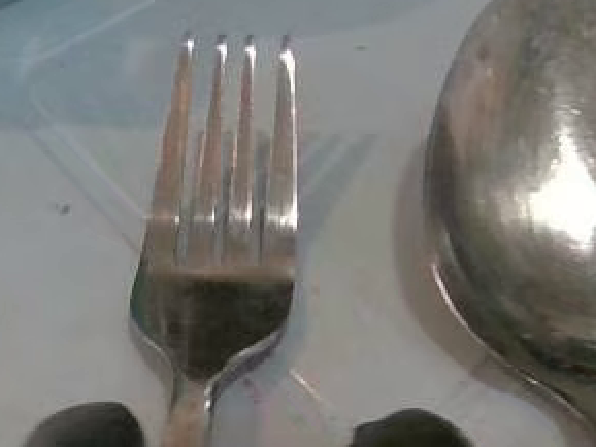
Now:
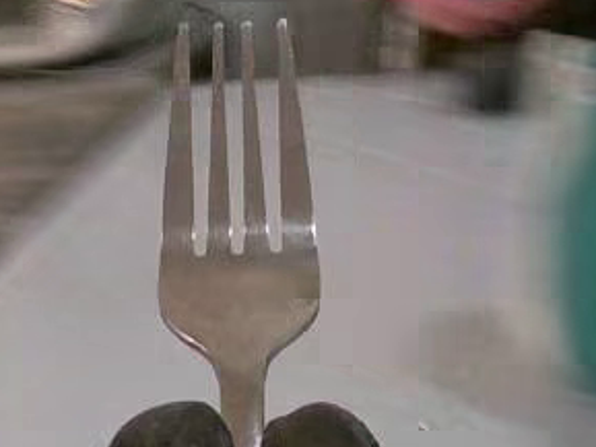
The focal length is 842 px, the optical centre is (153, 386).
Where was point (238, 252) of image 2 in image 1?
moved
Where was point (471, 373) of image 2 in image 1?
out of view
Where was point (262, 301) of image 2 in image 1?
moved
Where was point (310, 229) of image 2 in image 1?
moved
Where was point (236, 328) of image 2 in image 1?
moved
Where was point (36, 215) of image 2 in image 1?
out of view
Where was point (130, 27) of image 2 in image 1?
out of view
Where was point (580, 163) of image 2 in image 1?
out of view
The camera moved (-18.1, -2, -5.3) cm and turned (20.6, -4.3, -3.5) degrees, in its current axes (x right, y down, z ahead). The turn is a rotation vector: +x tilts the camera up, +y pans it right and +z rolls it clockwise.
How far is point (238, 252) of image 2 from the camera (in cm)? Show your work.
Match in image 1: it moved, so can't triangulate
Depth ≈ 12.6 cm
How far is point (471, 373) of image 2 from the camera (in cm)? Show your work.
Match in image 1: out of view, so can't triangulate
Depth ≈ 28.2 cm
